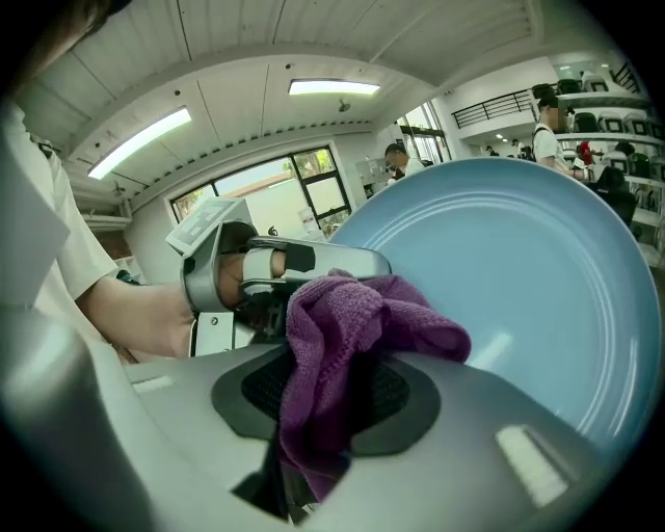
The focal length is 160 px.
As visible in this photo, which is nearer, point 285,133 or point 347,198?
point 285,133

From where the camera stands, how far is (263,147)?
2.54 meters

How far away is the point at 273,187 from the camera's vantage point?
314.5 centimetres

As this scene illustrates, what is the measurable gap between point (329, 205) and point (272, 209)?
1353 mm

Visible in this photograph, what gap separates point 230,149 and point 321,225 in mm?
2521

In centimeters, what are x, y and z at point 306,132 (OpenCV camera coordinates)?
(-47.3, -276.4, 277.6)

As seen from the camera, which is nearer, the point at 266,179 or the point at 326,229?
the point at 266,179

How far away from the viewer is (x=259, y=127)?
2.10 metres

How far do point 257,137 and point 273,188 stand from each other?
1.10m

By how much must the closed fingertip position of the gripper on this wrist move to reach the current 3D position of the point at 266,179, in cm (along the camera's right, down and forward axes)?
(-132.7, -184.9, 294.2)

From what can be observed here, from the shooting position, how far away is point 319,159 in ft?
11.08

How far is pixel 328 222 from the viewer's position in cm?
374.7

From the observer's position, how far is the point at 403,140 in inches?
149.34

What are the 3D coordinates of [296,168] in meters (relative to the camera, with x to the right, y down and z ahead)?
(-0.713, -2.111, 3.217)

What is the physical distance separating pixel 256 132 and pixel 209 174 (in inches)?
45.79

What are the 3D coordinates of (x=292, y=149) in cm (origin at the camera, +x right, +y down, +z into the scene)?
(-76.8, -243.5, 291.7)

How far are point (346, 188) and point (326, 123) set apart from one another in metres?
1.59

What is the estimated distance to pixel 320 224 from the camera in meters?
3.67

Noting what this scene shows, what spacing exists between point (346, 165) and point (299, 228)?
6.110 ft

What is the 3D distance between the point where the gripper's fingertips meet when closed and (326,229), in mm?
3745

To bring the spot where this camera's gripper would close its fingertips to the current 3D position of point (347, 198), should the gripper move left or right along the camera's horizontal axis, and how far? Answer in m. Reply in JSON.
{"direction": "right", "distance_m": 0.496}

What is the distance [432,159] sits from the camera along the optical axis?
4.49m

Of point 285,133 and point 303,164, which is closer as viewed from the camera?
point 285,133

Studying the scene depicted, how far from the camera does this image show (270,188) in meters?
3.12
